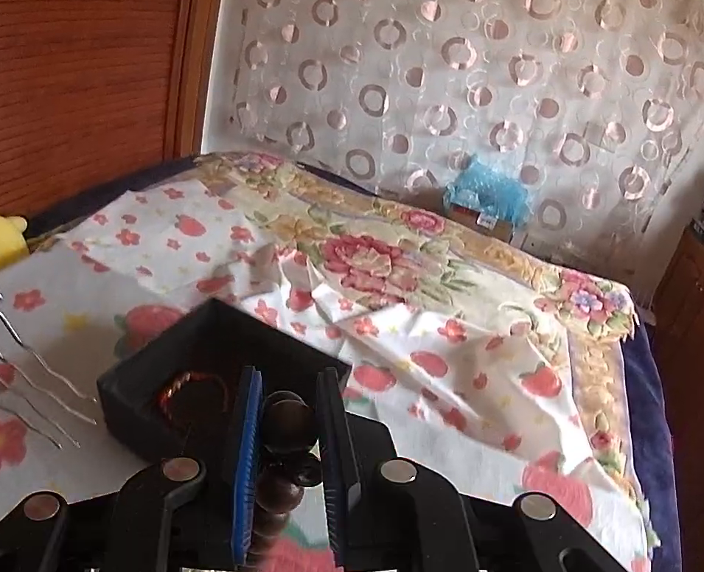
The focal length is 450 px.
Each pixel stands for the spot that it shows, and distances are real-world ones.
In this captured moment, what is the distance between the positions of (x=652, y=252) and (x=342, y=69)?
5.530 feet

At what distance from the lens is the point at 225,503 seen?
0.071 m

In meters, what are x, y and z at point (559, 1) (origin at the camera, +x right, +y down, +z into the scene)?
(0.925, -1.165, 1.496)

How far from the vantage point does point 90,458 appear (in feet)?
0.839

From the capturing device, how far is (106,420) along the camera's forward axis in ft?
0.871

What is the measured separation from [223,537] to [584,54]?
2083mm

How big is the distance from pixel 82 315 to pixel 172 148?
110.0 centimetres

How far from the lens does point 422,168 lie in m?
2.046

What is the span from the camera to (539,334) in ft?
3.452

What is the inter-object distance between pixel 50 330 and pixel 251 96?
2048mm

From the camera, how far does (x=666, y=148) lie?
157.5cm

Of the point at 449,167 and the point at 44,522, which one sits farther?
the point at 449,167

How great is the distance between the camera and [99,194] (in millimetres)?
961

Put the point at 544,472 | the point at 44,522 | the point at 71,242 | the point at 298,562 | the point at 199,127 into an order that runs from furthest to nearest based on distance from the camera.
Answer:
the point at 199,127 > the point at 71,242 > the point at 544,472 > the point at 298,562 > the point at 44,522

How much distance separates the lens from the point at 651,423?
84.1cm

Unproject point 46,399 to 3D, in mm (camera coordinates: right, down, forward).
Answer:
(-228, 90, 280)

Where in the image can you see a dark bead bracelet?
(287, 459)

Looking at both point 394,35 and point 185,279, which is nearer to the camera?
point 185,279
